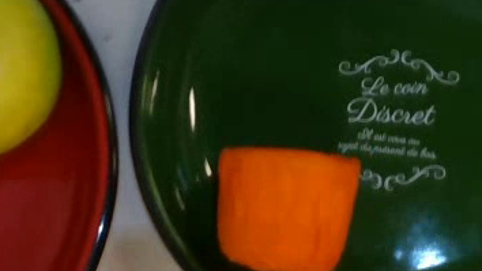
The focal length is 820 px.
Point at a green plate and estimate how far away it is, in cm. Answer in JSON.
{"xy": [432, 27], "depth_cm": 38.3}
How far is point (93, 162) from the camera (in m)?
0.38
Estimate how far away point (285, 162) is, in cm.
32.5
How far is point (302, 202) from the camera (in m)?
0.33
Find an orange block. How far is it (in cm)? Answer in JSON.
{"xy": [286, 200], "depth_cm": 32.5}
